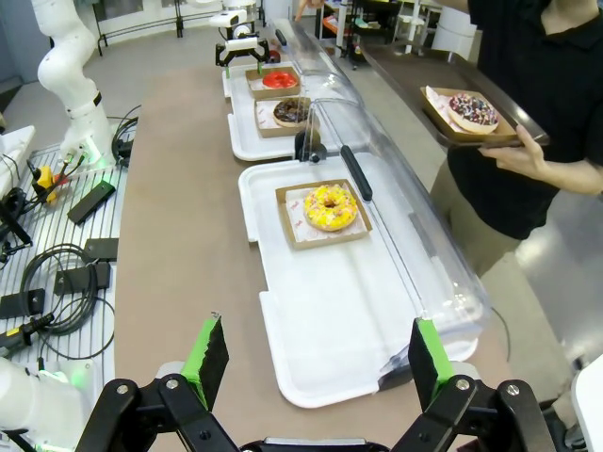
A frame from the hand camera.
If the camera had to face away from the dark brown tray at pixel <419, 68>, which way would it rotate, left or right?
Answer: Left.
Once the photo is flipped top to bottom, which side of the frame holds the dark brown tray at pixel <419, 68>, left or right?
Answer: Right.
